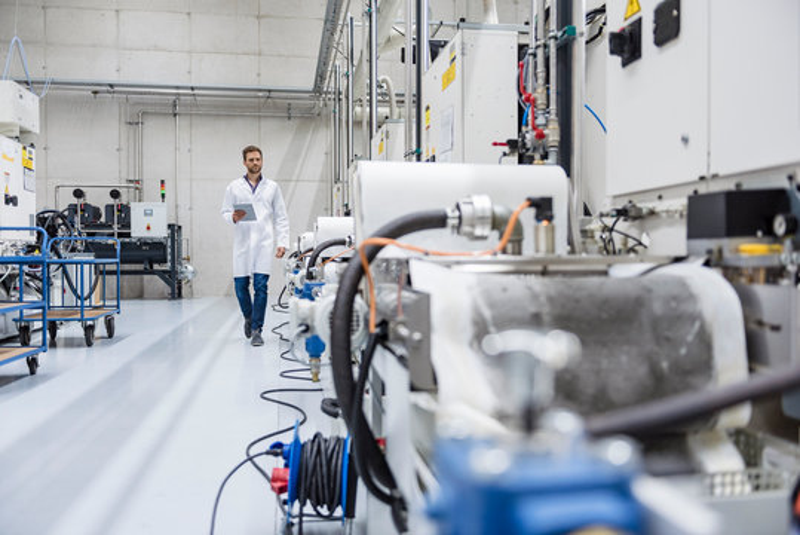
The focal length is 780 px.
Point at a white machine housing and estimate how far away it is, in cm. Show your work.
Position in the image: (448, 189)
Edge pixels: (353, 198), (567, 198)
Size in pixels = 567 - 353 = 214 px
Real size ≈ 77.8 cm
Distance from the camera = focal length · real size / size in pixels = 780 · 77.8 / 214 = 283.6 cm
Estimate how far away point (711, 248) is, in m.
2.208
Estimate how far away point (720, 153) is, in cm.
253.5
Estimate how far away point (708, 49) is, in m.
2.610
